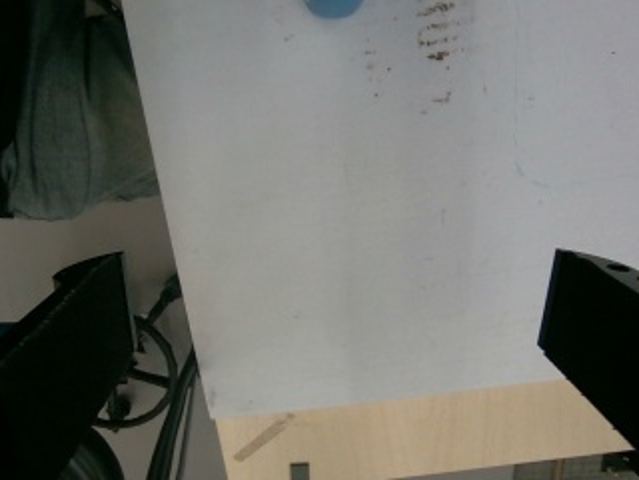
- Now find how far the point at x=294, y=305 is from the point at x=482, y=333. Give it in centimeters.
- 18.1 cm
- Can you tell how far the point at x=612, y=89 is from the camera, in centimeters?
- 36.7 cm
- The point at x=340, y=37 — depth, in centimeters?
- 33.8 cm
- Measure the straight-line distance from the point at x=612, y=89 to the point at x=340, y=37. Give it in centimeters.
- 22.5 cm
- What's the depth of the point at x=482, y=333 in this frame, in centimeters?
- 42.3 cm
- In this image, which is closer: the point at x=448, y=461 or the point at x=474, y=109?
- the point at x=474, y=109
